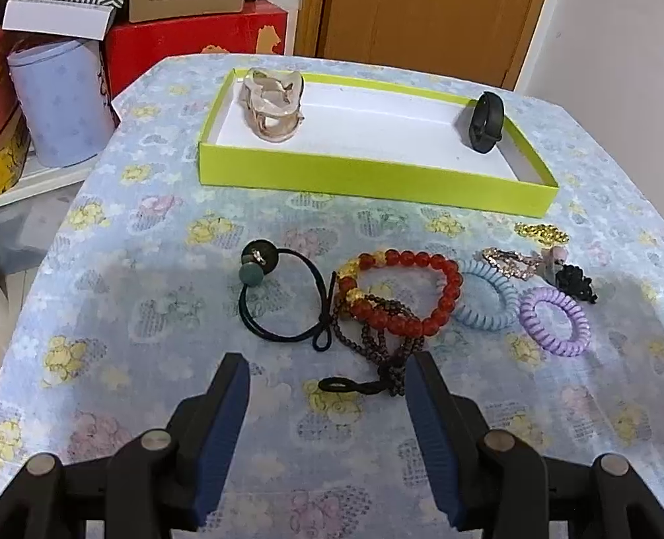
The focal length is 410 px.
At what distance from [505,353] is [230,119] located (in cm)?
29.1

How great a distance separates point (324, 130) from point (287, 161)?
10.1cm

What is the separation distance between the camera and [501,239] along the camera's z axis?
0.916 ft

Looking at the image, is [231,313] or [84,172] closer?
[231,313]

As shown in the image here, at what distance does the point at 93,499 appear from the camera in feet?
0.205

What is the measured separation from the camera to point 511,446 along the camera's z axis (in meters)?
0.073

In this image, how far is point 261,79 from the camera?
0.325 m

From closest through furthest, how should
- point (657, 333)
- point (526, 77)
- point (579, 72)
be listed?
point (657, 333) → point (579, 72) → point (526, 77)

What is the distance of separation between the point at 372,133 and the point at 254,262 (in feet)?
0.648

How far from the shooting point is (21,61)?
1.608ft

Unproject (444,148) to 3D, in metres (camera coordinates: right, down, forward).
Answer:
(0.105, -0.111, 0.354)

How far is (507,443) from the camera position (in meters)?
0.074

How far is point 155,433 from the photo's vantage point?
76mm

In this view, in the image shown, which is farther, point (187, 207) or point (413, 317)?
point (187, 207)

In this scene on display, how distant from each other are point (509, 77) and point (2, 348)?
1.800 metres

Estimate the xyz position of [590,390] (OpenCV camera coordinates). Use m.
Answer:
(0.154, 0.074, 0.200)

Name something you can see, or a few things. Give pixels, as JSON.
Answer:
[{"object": "worktop", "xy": [629, 450]}, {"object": "black band", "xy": [483, 122]}, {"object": "dark bead string", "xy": [376, 340]}]

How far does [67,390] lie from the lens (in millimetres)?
156
